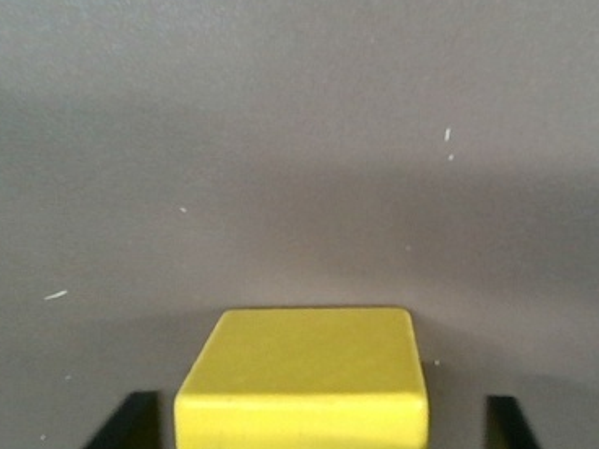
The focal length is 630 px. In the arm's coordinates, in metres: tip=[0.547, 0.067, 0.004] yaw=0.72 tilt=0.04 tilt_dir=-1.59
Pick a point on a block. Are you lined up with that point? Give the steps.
Block: pixel (305, 423)
Where the gripper would land: (328, 418)
Offset right in the image ~ -0.001 m
Offset up in the image ~ 0.020 m
Image right, in the arm's axes = (cos(yaw), sin(yaw)) = (cos(0.72), sin(0.72)) = (0.752, 0.659)
Image up, in the arm's axes = (-sin(yaw), cos(yaw)) = (-0.659, 0.752)
Move = offset right * image right + offset up * image up = -0.001 * (0.752, 0.659) + 0.020 * (-0.659, 0.752) = (-0.014, 0.014) m
Goal = tip + move = (0.547, 0.067) + (-0.014, 0.014) = (0.533, 0.081) m
Distance to move = sqrt((-0.014)**2 + 0.014**2) = 0.01980 m
Lined up (within 0.02 m)? 0.01980 < 0.02, so yes
